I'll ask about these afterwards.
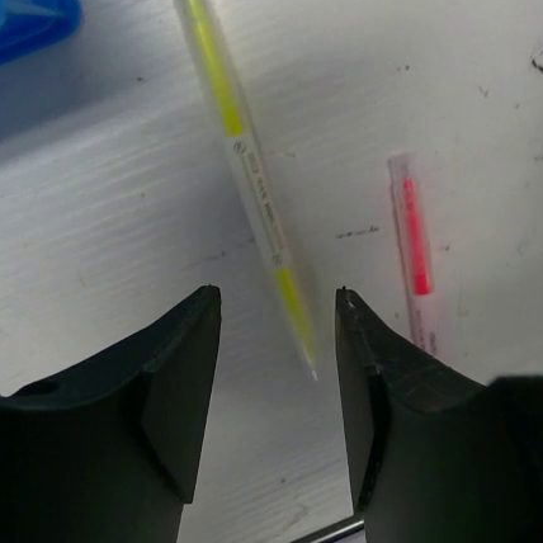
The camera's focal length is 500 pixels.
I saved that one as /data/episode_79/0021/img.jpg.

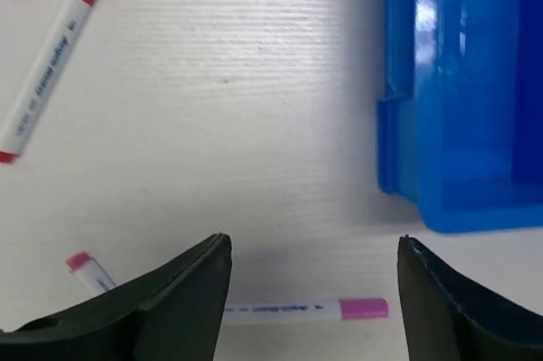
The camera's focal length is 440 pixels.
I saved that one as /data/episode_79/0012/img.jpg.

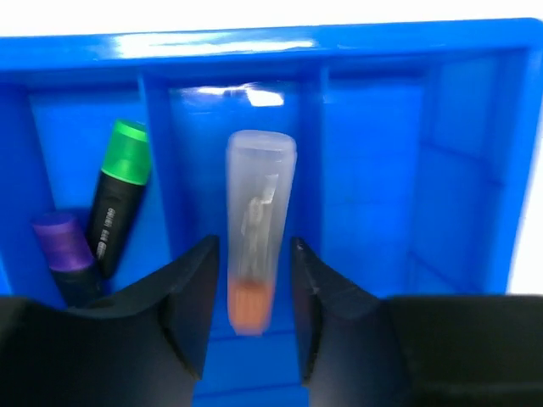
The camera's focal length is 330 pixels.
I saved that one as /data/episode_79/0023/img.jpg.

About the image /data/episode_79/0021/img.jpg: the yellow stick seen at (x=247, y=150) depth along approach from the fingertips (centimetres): 4
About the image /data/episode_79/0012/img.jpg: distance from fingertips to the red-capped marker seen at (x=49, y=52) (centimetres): 18
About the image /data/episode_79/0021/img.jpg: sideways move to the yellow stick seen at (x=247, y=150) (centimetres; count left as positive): +1
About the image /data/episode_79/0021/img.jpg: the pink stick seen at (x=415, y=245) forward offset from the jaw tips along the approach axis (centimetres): 4
